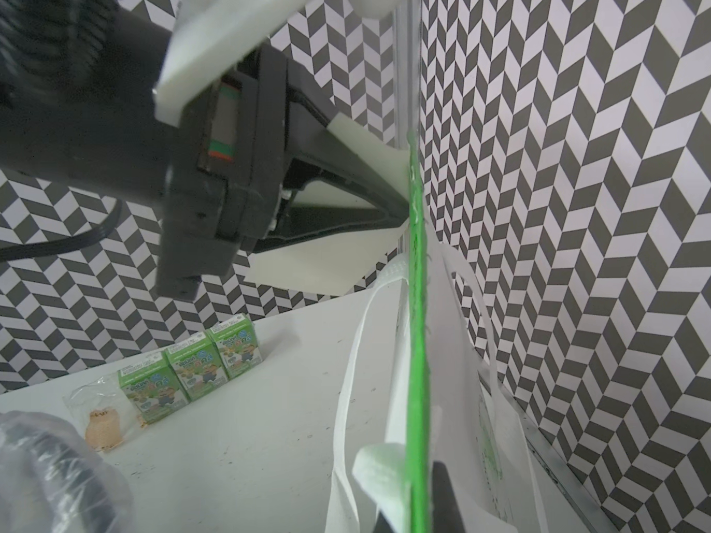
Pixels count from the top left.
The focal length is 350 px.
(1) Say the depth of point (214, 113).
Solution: 115 millimeters.
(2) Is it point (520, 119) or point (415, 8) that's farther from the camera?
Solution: Point (415, 8).
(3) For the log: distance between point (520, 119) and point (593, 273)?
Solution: 159 millimeters.
